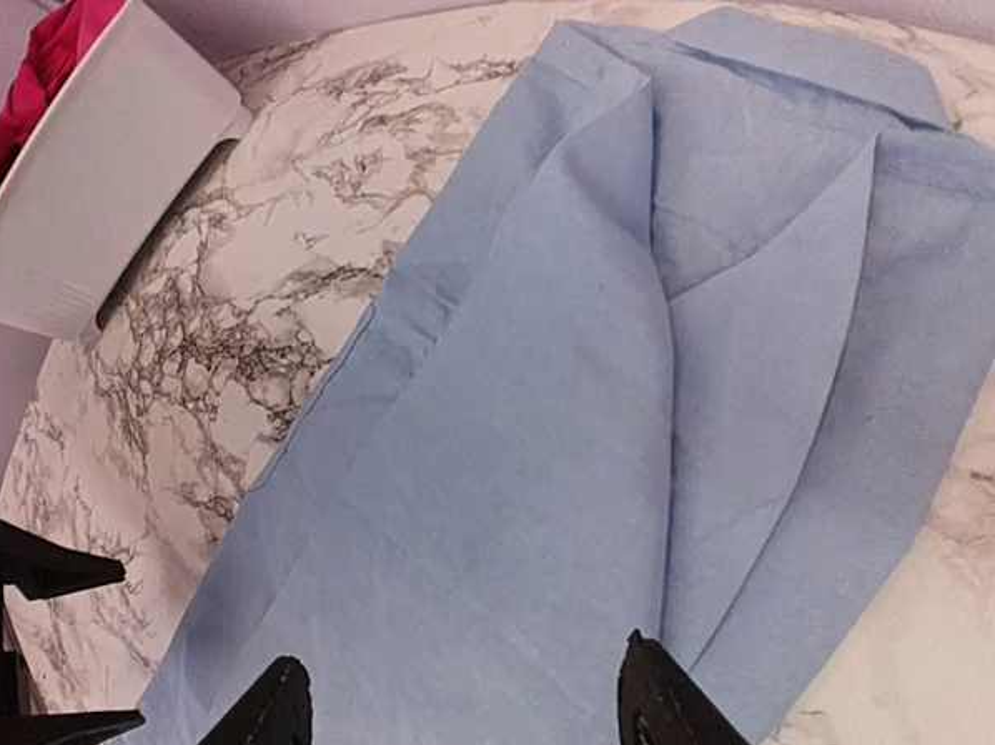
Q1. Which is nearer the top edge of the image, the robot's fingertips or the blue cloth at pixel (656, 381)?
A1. the blue cloth at pixel (656, 381)

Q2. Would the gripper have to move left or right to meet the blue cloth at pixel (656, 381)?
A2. right

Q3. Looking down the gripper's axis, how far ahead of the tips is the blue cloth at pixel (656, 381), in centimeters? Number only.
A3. 12.9

